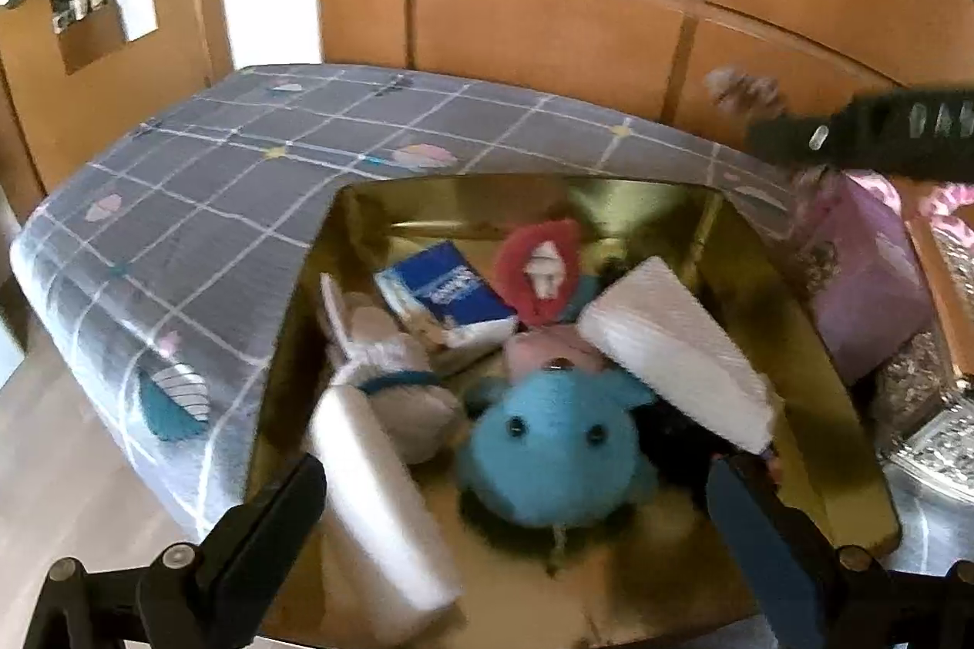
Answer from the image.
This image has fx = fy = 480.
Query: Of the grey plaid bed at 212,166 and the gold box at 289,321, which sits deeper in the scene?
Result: the grey plaid bed
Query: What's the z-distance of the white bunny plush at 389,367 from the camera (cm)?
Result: 21.1 centimetres
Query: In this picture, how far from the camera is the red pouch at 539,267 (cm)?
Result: 24.6 centimetres
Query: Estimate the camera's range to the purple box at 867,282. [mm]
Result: 208 millimetres
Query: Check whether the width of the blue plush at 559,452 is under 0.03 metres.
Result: no
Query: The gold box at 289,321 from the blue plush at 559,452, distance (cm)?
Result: 14.8 centimetres
